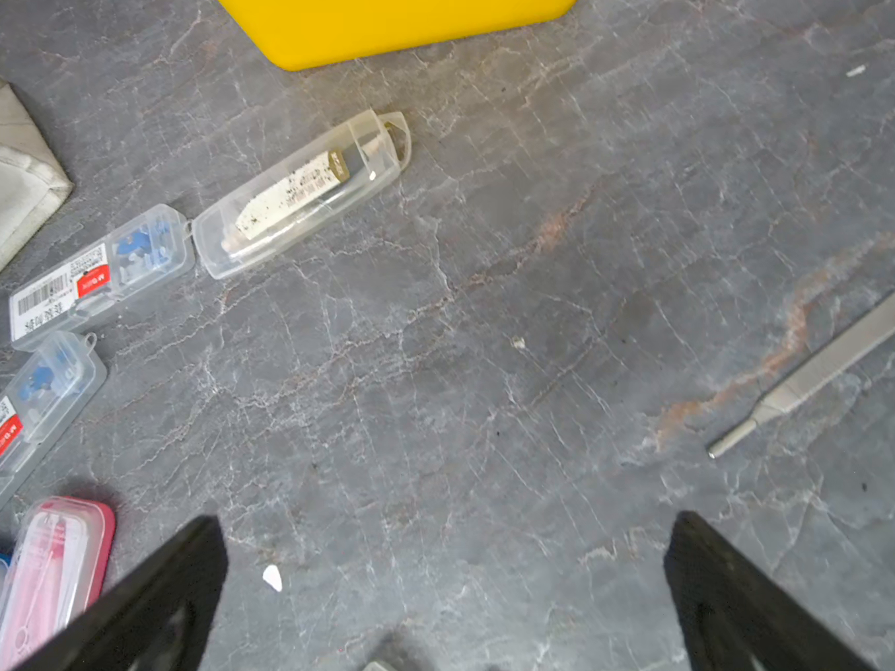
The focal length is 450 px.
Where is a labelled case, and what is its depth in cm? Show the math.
Position in the image: (144, 255)
Opposite edges: (10, 334), (187, 229)
Size in pixels = √((187 - 10)² + (334 - 229)²) = 206 px
Real size ≈ 13.0 cm
Distance = focal length · real size / size in pixels = 450 · 13.0 / 206 = 28.4 cm
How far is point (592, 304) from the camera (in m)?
0.21
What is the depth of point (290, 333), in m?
0.25
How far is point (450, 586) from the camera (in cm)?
20.0
